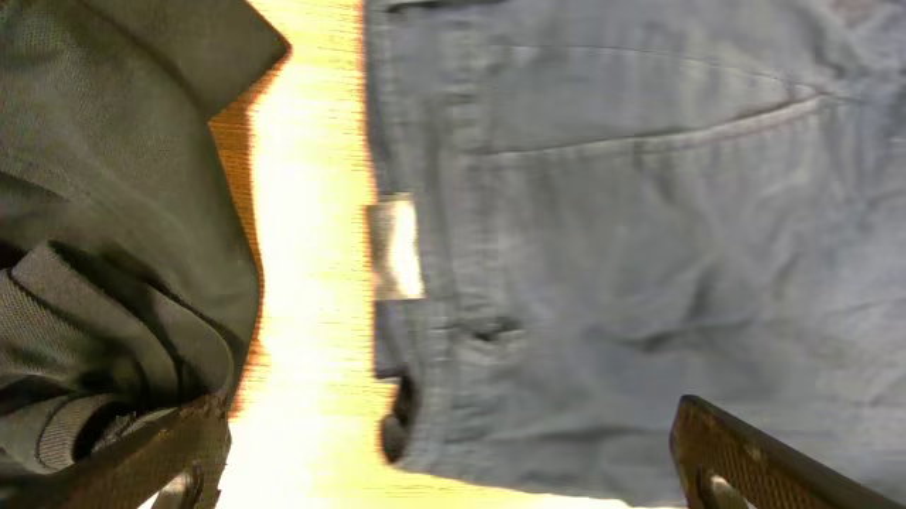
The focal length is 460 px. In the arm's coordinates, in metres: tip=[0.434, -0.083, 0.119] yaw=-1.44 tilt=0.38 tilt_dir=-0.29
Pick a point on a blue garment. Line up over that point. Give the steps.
Blue garment: pixel (640, 147)
Where the gripper would land: (408, 294)
Offset right in the image ≈ 0.117 m
Offset up in the image ≈ 0.073 m
Image right, in the arm's axes = (cos(yaw), sin(yaw)) = (cos(-1.44), sin(-1.44)) = (0.130, -0.991)
Image up, in the arm's axes = (-sin(yaw), cos(yaw)) = (0.991, 0.130)
Move = offset right · image right + offset up · image up = 0.117 · (0.130, -0.991) + 0.073 · (0.991, 0.130) = (0.088, -0.106) m
Target = tip + move = (0.434, -0.083) + (0.088, -0.106) = (0.522, -0.189) m
Distance to move = √(0.088² + (-0.106)²) = 0.138 m
Already lined up (within 0.02 m)? 0.138 ≥ 0.02, so no
